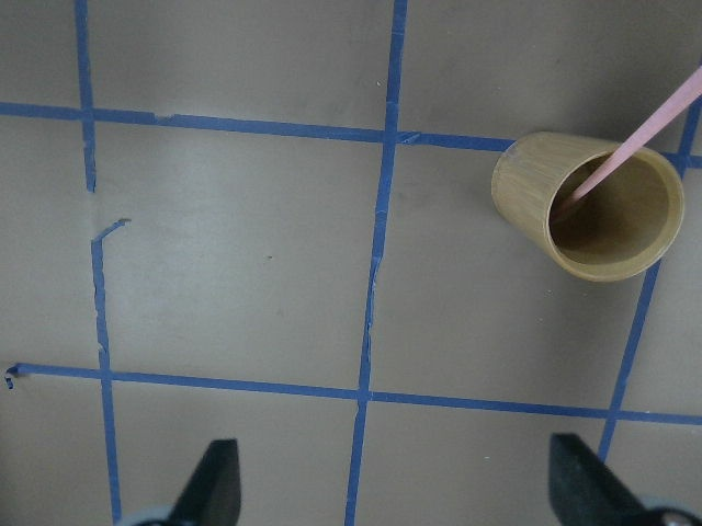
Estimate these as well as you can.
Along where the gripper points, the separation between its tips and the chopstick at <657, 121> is 98 mm.
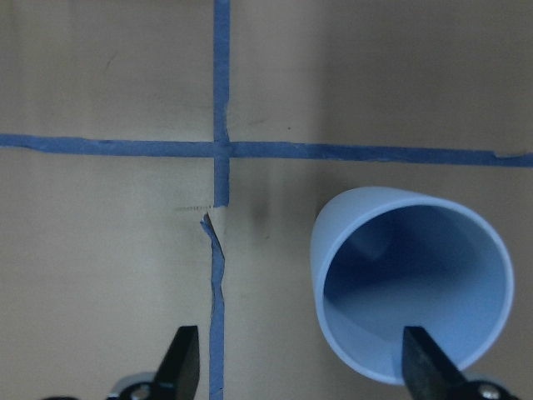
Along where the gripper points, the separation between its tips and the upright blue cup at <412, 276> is 68 mm.
